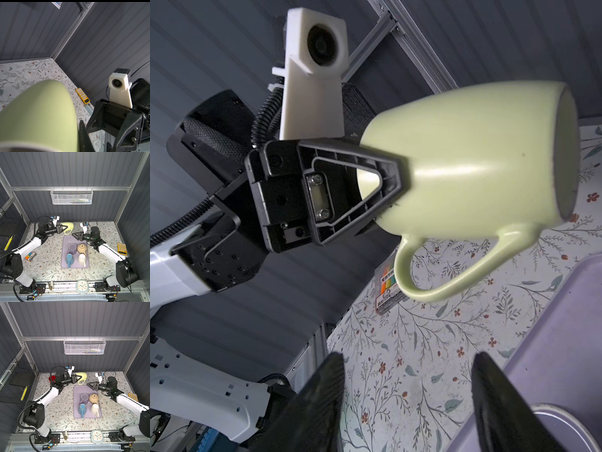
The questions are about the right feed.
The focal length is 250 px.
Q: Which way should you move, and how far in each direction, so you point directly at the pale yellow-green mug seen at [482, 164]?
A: right by 33mm; up by 60mm
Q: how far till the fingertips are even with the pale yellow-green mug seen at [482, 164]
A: 42mm
